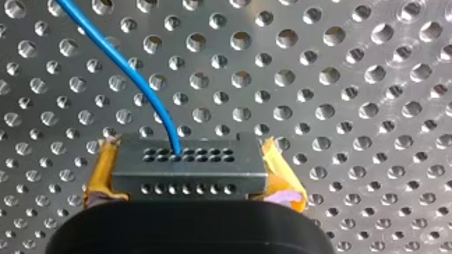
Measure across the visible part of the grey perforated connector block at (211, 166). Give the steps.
Actual size ~ 4.0 cm
Endpoints: (115, 166), (264, 166)
Size in the image = 264 - 115 = 149 px
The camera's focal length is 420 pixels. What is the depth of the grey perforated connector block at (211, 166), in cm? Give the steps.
Distance = focal length * actual size / size in the image = 420 * 4.0 / 149 = 11.3 cm
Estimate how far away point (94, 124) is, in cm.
22.2
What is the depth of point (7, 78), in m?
0.210
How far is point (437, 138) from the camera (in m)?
0.211
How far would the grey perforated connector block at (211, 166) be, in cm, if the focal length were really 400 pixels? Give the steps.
Distance = focal length * actual size / size in the image = 400 * 4.0 / 149 = 10.7 cm
